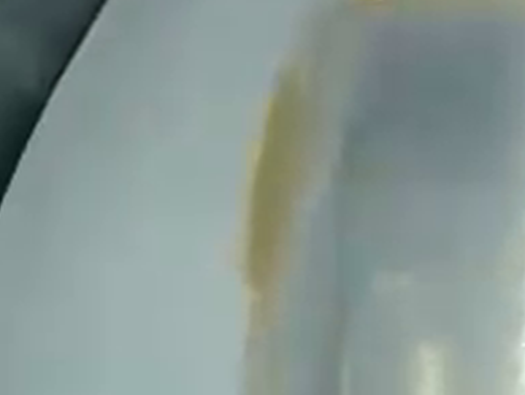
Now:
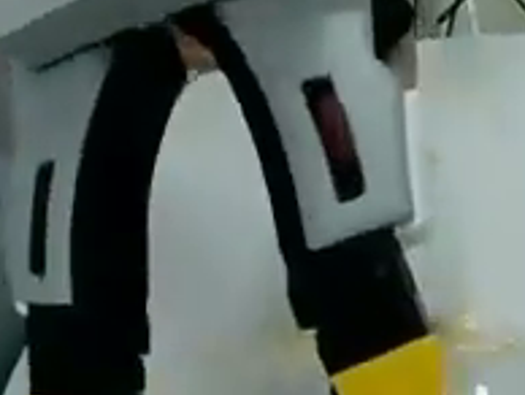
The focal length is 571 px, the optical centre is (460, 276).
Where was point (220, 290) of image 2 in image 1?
[245, 85]
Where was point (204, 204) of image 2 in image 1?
out of view
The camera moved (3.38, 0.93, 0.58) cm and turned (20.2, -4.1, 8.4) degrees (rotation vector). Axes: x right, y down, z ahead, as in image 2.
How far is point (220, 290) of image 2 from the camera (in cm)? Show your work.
Same point in image 1: (245, 85)
Lens distortion: too large to triangulate
Depth ≈ 30.9 cm
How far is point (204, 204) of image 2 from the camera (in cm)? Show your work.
Same point in image 1: out of view, so can't triangulate
Depth ≈ 37.0 cm
